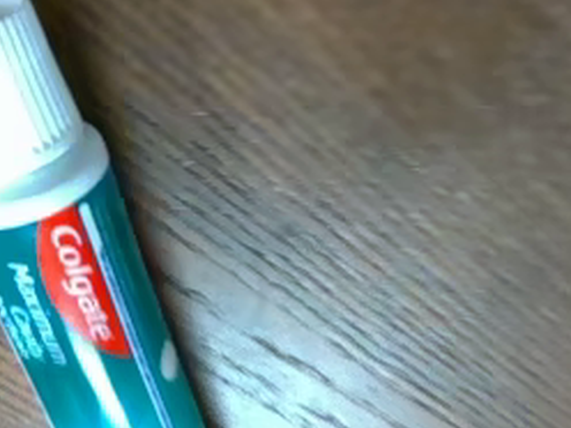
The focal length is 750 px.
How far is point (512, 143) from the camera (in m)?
0.111
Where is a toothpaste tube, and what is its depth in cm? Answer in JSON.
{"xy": [31, 194], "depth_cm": 9.0}
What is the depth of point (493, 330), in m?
0.129
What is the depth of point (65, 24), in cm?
10.0
